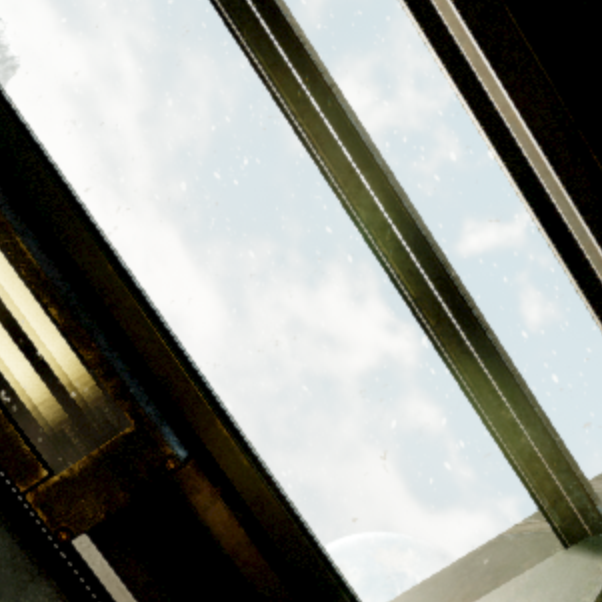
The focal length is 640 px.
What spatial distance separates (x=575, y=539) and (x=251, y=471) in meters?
0.92

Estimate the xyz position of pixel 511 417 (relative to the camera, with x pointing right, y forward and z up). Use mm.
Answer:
(570, 1663, -316)

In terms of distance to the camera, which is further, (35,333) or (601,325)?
(35,333)

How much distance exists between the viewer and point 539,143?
1.32 metres

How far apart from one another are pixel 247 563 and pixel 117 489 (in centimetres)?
42

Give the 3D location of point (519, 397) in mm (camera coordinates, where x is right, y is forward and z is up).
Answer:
(576, 1623, -255)

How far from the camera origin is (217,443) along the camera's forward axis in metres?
1.76

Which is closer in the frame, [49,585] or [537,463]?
[537,463]

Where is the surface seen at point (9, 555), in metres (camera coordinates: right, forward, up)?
(-0.79, 1.76, -0.70)

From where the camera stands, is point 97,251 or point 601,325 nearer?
point 601,325

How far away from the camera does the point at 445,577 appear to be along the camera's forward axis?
76.2 inches

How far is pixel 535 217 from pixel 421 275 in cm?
37

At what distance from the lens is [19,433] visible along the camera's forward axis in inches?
66.7

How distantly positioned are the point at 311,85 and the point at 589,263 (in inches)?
32.0

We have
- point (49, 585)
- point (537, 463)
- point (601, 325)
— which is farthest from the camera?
point (49, 585)

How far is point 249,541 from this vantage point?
1.76 m

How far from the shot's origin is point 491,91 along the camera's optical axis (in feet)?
4.43

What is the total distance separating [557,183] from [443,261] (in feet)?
1.22

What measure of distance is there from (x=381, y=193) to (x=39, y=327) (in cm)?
94

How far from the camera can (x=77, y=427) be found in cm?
178

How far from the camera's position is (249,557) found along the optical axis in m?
1.76

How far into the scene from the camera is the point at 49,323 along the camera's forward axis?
5.70ft

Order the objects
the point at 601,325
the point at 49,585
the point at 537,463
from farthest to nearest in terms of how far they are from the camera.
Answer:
the point at 49,585 → the point at 537,463 → the point at 601,325
